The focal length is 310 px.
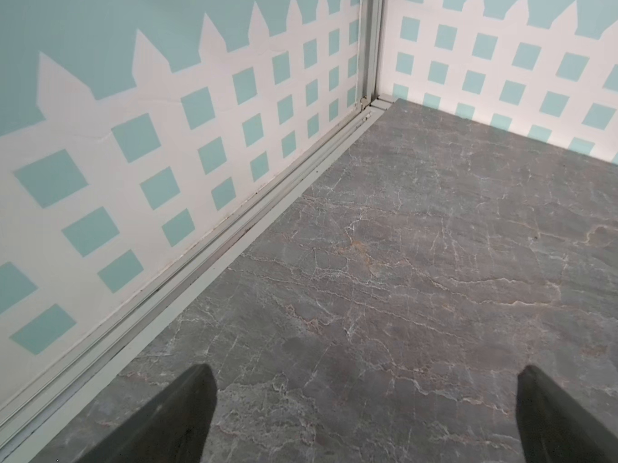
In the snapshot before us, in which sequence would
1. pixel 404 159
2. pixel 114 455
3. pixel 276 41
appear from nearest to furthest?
pixel 114 455 → pixel 276 41 → pixel 404 159

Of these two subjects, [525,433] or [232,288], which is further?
[232,288]

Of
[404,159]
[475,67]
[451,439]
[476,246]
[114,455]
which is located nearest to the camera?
[114,455]

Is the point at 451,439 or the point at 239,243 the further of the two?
the point at 239,243

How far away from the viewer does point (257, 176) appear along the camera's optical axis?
0.411 m

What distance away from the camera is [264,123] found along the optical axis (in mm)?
385

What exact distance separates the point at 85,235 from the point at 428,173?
336 mm

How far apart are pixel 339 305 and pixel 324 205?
112mm

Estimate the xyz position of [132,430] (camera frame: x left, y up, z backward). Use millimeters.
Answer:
(39, -42, -81)

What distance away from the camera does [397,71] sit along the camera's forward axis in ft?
1.647

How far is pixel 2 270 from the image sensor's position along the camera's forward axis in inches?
9.54

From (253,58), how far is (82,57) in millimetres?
155

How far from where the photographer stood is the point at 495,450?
180mm

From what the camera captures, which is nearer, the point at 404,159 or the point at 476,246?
the point at 476,246

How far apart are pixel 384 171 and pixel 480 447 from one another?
0.267 meters

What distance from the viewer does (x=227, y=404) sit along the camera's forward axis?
8.53 inches

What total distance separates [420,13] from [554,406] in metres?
0.518

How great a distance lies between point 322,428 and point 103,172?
0.781 ft

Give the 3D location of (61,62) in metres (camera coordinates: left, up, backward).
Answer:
(0.153, 0.101, -0.217)

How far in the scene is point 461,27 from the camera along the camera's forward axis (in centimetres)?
40.5

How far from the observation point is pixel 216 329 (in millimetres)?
251

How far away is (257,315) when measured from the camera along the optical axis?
0.836ft

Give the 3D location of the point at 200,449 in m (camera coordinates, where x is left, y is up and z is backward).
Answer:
(0.032, -0.062, -0.105)
